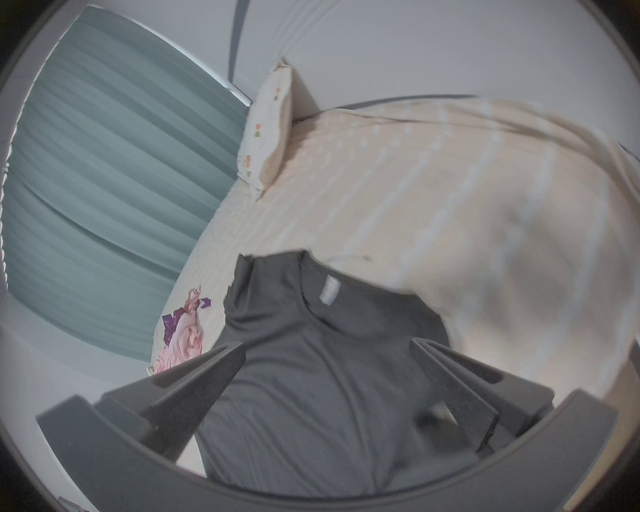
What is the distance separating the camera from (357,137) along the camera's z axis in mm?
342

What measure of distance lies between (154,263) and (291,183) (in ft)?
5.493

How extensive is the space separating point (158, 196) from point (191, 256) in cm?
62.7

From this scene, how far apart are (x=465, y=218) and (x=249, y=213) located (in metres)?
0.563

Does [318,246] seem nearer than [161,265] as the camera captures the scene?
Yes

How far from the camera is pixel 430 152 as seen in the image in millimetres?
214

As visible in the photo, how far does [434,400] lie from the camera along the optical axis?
0.340ft

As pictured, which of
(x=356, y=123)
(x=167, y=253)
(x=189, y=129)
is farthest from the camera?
(x=167, y=253)

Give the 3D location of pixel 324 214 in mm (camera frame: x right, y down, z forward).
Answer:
(8, -70, 304)

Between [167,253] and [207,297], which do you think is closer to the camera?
[207,297]

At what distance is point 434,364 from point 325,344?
14.9 centimetres

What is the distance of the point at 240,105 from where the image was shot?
1075 mm

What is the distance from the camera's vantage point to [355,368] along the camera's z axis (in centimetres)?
16.2

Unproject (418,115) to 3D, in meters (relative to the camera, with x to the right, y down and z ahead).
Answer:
(0.174, -0.246, 0.243)

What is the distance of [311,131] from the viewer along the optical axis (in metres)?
0.526

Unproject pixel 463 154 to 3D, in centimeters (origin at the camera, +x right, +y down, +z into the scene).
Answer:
(18.8, -13.2, 17.7)

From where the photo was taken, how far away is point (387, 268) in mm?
192

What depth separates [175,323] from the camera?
0.497m

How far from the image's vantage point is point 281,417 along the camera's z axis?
185mm

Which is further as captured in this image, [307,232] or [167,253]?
[167,253]

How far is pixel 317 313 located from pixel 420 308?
12.3 centimetres

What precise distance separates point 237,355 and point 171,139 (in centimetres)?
162.2

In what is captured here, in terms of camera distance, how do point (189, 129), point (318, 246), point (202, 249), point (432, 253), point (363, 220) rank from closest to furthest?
point (432, 253), point (363, 220), point (318, 246), point (202, 249), point (189, 129)
